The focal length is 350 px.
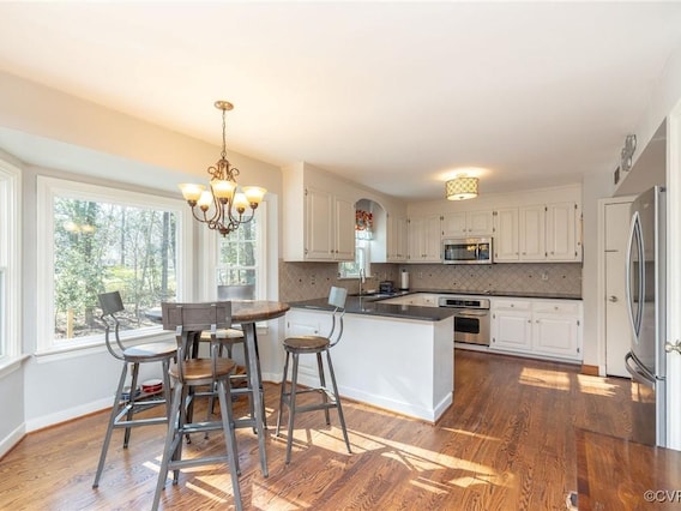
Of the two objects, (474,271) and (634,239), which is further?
(474,271)

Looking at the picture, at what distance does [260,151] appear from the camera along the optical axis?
3322 millimetres

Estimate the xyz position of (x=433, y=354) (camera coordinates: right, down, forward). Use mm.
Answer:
(760, 809, 2886)

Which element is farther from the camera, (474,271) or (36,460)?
(474,271)

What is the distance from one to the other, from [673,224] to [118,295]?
316 cm

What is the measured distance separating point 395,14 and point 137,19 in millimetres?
1101

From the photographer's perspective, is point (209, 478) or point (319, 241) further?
point (319, 241)

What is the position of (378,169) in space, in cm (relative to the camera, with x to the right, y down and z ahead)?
(42, -96, 394)

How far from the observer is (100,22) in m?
1.52

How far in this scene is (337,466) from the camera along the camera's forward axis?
2238 mm

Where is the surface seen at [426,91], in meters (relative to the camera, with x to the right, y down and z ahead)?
(0.52, -1.00, 2.16)

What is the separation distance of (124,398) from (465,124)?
365 centimetres

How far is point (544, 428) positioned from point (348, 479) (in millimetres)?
1677

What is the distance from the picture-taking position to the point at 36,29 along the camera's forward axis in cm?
158

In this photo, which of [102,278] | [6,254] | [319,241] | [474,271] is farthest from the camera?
[474,271]

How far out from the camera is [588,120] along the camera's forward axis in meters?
2.61

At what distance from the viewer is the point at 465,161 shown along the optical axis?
3.61 m

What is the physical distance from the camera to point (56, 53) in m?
1.75

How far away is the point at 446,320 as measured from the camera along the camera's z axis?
10.3 ft

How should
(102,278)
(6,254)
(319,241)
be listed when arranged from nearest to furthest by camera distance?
(6,254), (102,278), (319,241)

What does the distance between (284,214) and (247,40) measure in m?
2.28

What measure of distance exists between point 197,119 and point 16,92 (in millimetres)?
990

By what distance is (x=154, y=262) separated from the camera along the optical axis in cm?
356
